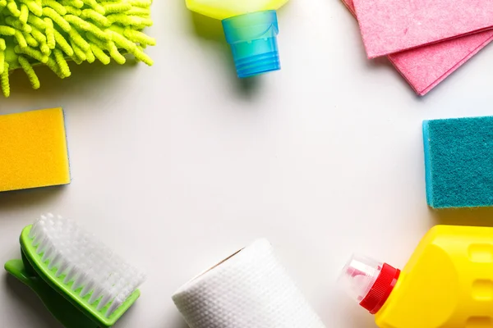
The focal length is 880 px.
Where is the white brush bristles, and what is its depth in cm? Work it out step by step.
Position in the image: (85, 261)
Endpoints: (34, 223), (128, 296)
Apparent size = √((128 - 34)² + (296 - 223)²) = 119 px
Physical size ≈ 9.2 cm
Depth = focal length × physical size / apparent size = 880 × 9.2 / 119 = 68.0 cm
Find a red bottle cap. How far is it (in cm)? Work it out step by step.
Position in the image: (380, 289)
Endpoints: (368, 310), (393, 267)
Apparent size = √((393 - 368)² + (310 - 267)²) = 50 px
Physical size ≈ 3.8 cm
Depth = focal length × physical size / apparent size = 880 × 3.8 / 50 = 66.9 cm
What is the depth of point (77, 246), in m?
0.684
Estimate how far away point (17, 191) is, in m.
0.722
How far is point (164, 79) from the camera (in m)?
0.717
